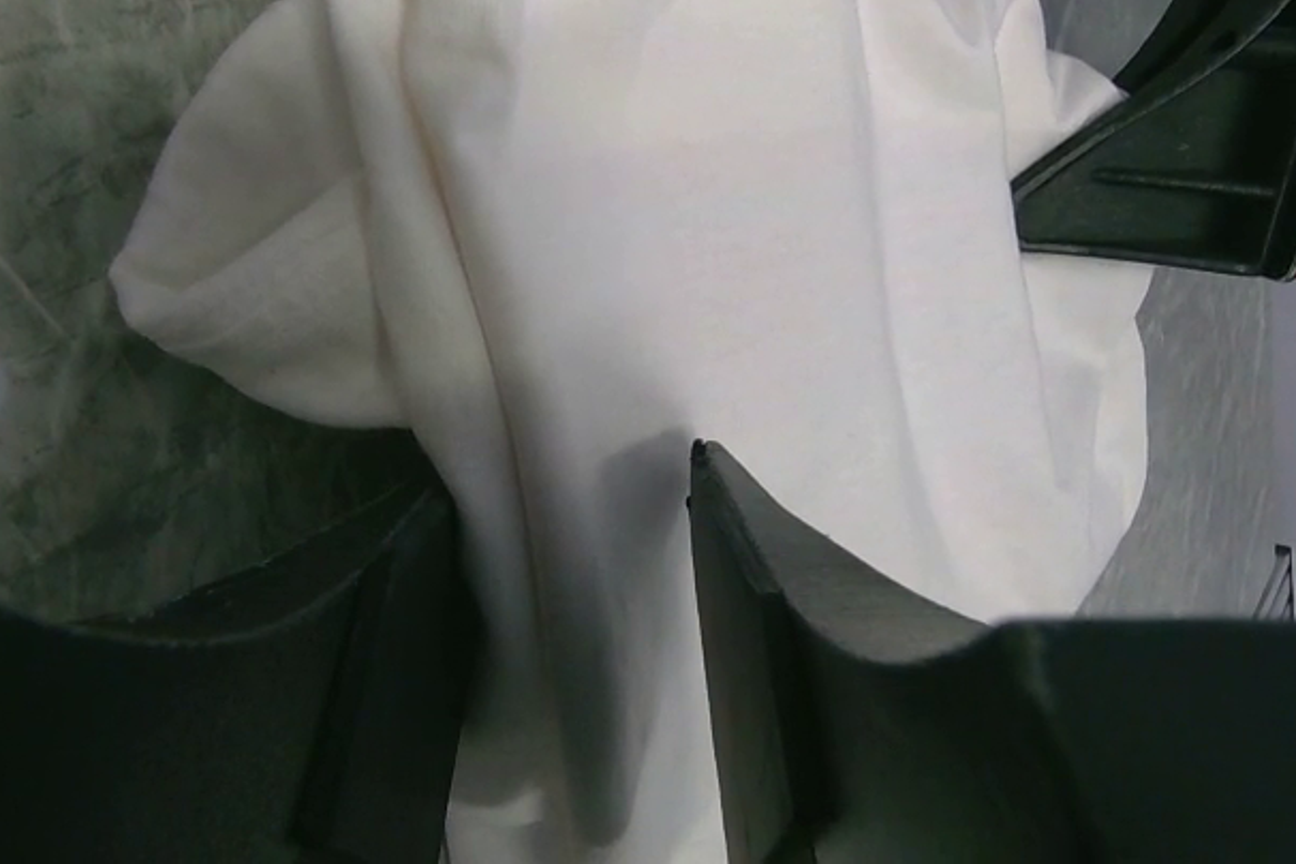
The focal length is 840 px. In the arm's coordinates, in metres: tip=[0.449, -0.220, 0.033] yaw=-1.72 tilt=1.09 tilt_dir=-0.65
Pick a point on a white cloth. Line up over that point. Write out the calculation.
White cloth: at (614, 157)
Spot straight below the gripper: (590, 455)
Error right in the image ≈ -0.006 m, after correcting for the viewing angle (in raw pixels, the point is right of the landing spot)
Error up in the image ≈ 0.051 m
Image right, in the arm's axes = (cos(yaw), sin(yaw)) = (cos(-1.72), sin(-1.72)) = (-0.149, -0.989)
Image up, in the arm's axes = (-sin(yaw), cos(yaw)) = (0.989, -0.149)
Move = error right · image right + error up · image up = -0.006 · (-0.149, -0.989) + 0.051 · (0.989, -0.149) = (0.051, -0.002) m
New position = tip + move = (0.449, -0.220) + (0.051, -0.002) = (0.500, -0.222) m
Length of the move = √(0.051² + (-0.002)²) = 0.051 m
Lined up already (within 0.02 m)? 0.051 ≥ 0.02, so no
